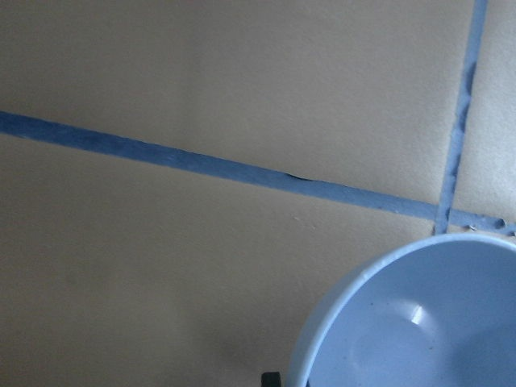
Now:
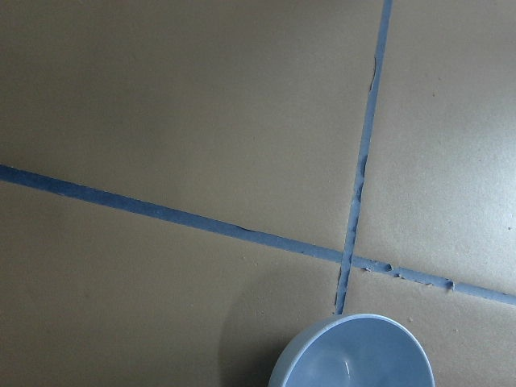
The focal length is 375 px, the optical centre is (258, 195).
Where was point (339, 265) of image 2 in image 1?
[431, 223]
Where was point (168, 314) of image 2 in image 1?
[195, 300]
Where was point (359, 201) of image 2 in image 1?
[462, 130]
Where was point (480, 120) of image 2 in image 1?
out of view
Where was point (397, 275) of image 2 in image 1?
[512, 233]
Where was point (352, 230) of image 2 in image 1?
[452, 173]
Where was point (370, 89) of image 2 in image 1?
out of view
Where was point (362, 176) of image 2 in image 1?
[468, 93]
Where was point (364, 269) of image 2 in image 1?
[467, 227]
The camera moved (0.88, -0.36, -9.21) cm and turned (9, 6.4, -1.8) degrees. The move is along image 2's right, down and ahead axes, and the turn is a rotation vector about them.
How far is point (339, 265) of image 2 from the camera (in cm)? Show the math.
In image 1: (431, 223)
Lens distortion: small
Corrected for the turn = (431, 223) rotated by (-9, -6.4, 1.8) degrees = (384, 286)
Shift in x = 384 − 339 = 45 px
Pixels from centre = 384 − 258 = 126 px
Depth = (focal length × move right − pixels from centre × move ahead) ÷ shift = (375 × 0.88 − 126 × (-9.21)) ÷ 45 = (330 − (-1160.46)) ÷ 45 = 1490.46 ÷ 45 = 33.1 cm
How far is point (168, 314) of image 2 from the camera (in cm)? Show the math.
In image 1: (195, 300)
Lens distortion: small
Corrected for the turn = (195, 300) rotated by (-9, -6.4, 1.8) degrees = (141, 368)
Shift in y = 368 − 314 = 54 px
Pixels from centre = 368 − 195 = 173 px
Depth = (focal length × move down − pixels from centre × move ahead) ÷ shift = (375 × (-0.36) − 173 × (-9.21)) ÷ 54 = (-135 − (-1593.33)) ÷ 54 = 1458.33 ÷ 54 = 27.0 cm
